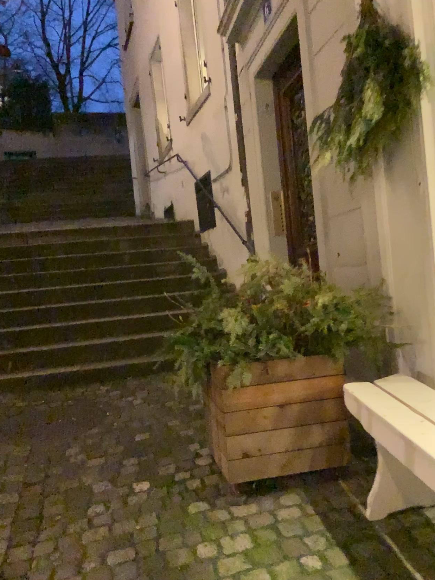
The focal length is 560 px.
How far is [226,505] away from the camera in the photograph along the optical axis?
2.27 metres

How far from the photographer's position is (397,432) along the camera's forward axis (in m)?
1.70

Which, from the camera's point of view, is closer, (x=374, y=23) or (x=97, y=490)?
(x=374, y=23)

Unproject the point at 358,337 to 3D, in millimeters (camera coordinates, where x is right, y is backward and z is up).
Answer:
(569, -2264, -190)

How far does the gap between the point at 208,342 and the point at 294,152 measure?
187 centimetres

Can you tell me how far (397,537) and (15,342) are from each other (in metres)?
3.94

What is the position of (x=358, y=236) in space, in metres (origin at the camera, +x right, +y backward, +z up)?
(0.67, -2.66, 0.25)

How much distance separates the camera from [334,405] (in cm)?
233

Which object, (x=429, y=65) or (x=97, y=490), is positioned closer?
(x=429, y=65)

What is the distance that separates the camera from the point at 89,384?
4431 mm

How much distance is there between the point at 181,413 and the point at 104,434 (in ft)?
1.62

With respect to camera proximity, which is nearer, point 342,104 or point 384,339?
point 342,104

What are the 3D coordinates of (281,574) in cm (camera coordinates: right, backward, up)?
(21, -180, -91)

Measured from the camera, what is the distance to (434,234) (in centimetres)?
202

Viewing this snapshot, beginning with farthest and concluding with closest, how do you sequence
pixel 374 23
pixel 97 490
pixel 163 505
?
pixel 97 490
pixel 163 505
pixel 374 23

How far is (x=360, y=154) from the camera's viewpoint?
7.11 ft

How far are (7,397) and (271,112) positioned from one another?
2.85m

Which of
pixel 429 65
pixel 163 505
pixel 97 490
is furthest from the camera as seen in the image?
pixel 97 490

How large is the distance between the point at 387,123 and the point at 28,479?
229 cm

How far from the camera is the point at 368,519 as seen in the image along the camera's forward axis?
2.05 meters

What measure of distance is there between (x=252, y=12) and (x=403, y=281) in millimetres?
2458

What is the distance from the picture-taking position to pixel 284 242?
405 cm

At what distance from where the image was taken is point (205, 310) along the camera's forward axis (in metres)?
2.46
